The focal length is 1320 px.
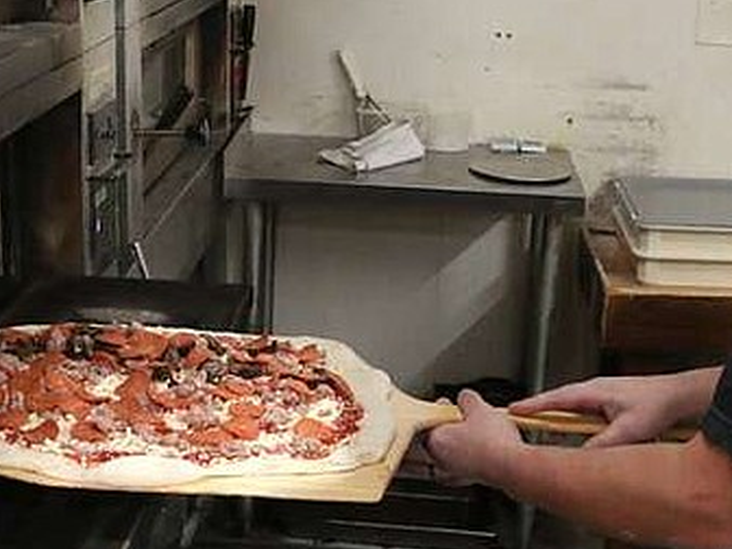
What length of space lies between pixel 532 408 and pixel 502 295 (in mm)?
1791

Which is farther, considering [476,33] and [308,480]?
[476,33]

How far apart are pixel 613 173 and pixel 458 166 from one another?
48cm

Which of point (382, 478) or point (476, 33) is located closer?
point (382, 478)

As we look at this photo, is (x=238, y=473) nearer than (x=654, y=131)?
Yes

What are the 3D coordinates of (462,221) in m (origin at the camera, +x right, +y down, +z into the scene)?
(0.27, -0.15, 3.63)

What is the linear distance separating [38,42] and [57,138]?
0.82ft

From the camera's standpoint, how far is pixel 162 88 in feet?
9.42

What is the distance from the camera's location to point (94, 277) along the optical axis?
2086 mm

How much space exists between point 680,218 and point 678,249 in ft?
0.25

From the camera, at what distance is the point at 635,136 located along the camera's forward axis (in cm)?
352

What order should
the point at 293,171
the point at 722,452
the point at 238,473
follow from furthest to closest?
1. the point at 293,171
2. the point at 238,473
3. the point at 722,452

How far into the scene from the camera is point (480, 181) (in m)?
3.21

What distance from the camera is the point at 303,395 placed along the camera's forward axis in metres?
1.93

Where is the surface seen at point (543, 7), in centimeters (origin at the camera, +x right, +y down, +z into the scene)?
(47, -71, 343)

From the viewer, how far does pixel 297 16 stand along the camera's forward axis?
11.5ft

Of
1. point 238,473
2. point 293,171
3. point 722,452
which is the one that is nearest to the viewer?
point 722,452

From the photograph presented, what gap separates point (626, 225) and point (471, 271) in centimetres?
60

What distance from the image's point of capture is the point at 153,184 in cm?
265

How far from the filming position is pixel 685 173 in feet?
11.6

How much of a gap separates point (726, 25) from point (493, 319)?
3.39 feet

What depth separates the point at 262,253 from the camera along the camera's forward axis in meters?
3.43

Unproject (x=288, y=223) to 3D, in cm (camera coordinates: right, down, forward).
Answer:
(-21, -15, 372)
